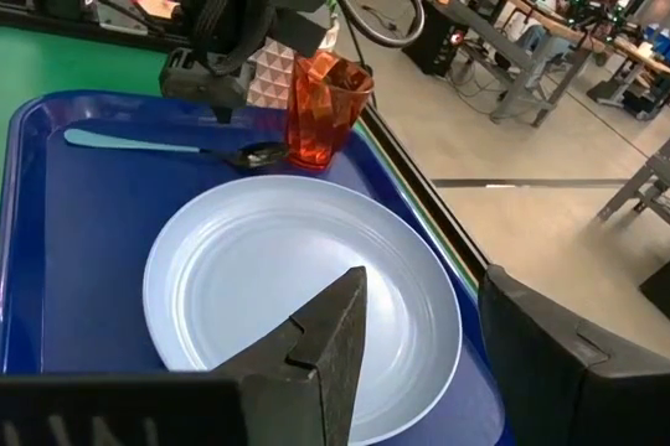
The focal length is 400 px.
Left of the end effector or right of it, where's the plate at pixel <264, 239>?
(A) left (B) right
(A) left
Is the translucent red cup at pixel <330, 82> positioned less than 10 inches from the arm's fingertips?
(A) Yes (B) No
(B) No
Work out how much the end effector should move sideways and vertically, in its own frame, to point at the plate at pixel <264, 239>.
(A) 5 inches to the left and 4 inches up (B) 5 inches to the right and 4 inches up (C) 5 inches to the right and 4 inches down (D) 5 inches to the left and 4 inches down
(D) 5 inches to the left and 4 inches down
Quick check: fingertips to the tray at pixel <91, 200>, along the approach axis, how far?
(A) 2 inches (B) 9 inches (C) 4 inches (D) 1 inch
(B) 9 inches
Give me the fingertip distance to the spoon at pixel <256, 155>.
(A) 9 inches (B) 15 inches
(B) 15 inches
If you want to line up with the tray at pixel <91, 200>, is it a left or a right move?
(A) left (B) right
(A) left
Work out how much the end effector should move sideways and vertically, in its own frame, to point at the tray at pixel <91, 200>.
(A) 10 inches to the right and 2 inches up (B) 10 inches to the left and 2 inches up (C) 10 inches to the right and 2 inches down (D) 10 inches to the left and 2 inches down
(D) 10 inches to the left and 2 inches down
